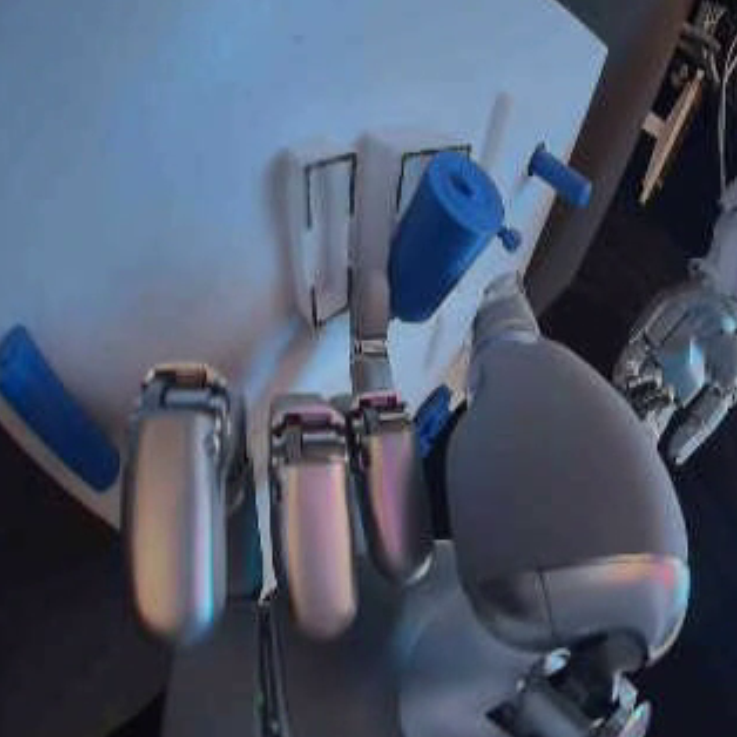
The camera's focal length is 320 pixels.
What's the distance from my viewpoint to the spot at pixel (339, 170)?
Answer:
98 millimeters.
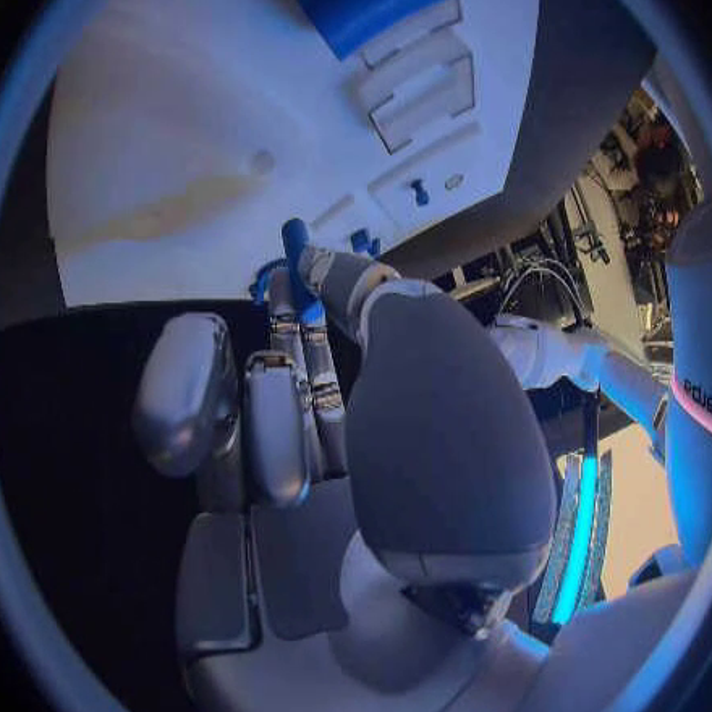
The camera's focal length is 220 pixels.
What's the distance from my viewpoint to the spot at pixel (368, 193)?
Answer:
184 millimeters.
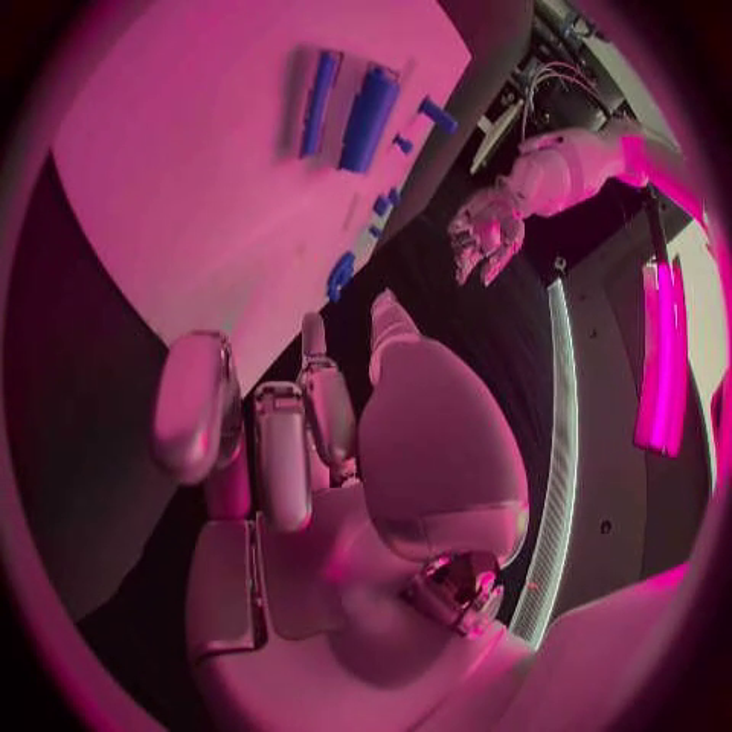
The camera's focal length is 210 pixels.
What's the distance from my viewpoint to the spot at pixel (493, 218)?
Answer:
278 millimeters.
